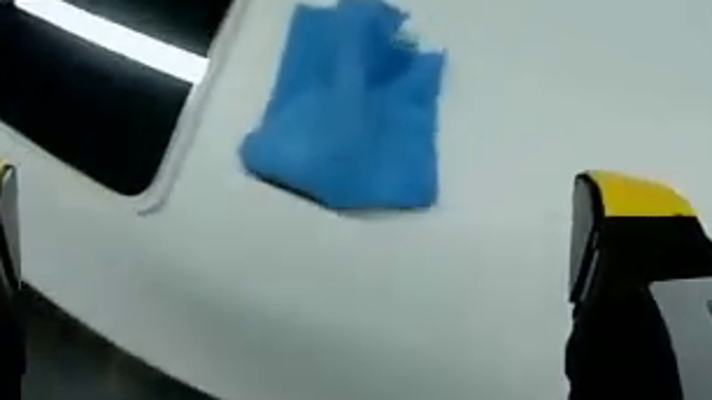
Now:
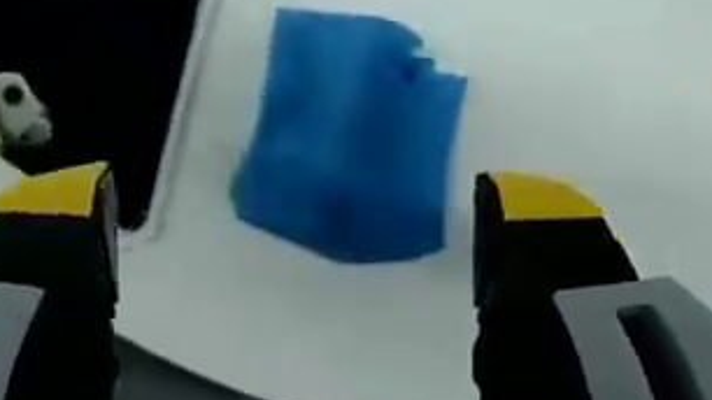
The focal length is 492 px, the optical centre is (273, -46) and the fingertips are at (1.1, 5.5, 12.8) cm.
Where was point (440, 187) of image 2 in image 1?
[429, 146]
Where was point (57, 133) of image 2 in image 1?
[75, 103]
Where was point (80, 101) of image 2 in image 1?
[103, 79]
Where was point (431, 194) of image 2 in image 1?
[420, 151]
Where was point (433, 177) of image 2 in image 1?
[422, 137]
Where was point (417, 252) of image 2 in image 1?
[409, 206]
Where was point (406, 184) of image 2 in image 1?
[397, 142]
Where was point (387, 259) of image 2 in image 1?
[382, 210]
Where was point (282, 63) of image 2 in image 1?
[296, 43]
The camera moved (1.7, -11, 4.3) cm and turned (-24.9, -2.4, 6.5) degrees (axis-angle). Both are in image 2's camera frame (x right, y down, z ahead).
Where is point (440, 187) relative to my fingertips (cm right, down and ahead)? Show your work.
In image 1: (429, 146)
Lens distortion: significant, but it mostly cancels in the depth
With the camera's turn undone = (429, 146) rotated by (24.9, 2.4, -6.5) degrees = (450, -94)
Shift in y = -94 - 187 = -281 px
Pixels from centre = -94 - (-46) = -48 px
Depth = (focal length * move down - pixels from centre * move ahead) / shift = (492 * (-11) - (-48) * 4.3) / (-281) = (-5412 - (-206.4)) / (-281) = -5205.6 / (-281) = 18.5 cm
Right of the camera: about 7.2 cm
Down from the camera: about 10.0 cm
From the fingertips = (right, down, depth) - fingertips = (7.2, 10.0, 18.5) - (1.1, 5.5, 12.8) = (6.1, 4.5, 5.7) cm
Between the fingers? no
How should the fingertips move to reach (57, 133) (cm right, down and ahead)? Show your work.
In image 1: (75, 103)
Lens distortion: significant, but it mostly cancels in the depth
With the camera's turn undone = (75, 103) rotated by (24.9, 2.4, -6.5) degrees = (112, -97)
Shift in y = -97 - 133 = -230 px
Pixels from centre = -97 - (-46) = -51 px
Depth = (focal length * move down - pixels from centre * move ahead) / shift = (492 * (-11) - (-51) * 4.3) / (-230) = (-5412 - (-219.3)) / (-230) = -5192.7 / (-230) = 22.6 cm
Right of the camera: about -11.3 cm
Down from the camera: about 9.3 cm
From the fingertips = (right, down, depth) - fingertips = (-11.3, 9.3, 22.6) - (1.1, 5.5, 12.8) = (-12.4, 3.8, 9.8) cm
Between the fingers? no
